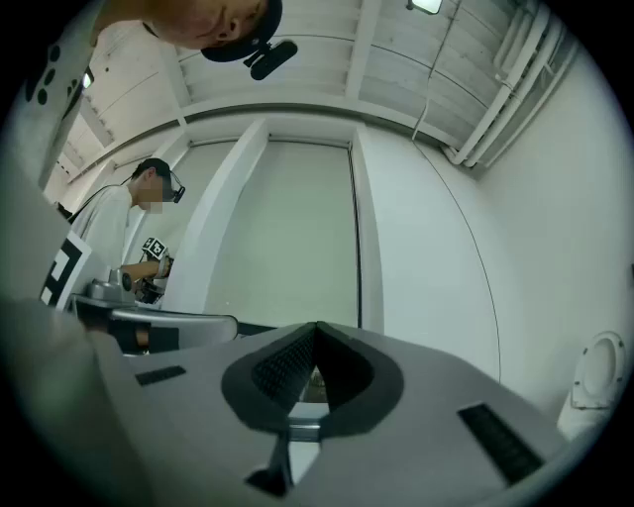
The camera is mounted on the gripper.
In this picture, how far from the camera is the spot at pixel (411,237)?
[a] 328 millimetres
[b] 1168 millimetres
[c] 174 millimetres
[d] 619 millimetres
[d] 619 millimetres

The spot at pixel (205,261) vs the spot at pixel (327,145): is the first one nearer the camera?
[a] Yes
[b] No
[a] Yes

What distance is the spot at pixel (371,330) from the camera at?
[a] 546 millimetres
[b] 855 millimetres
[a] 546 millimetres

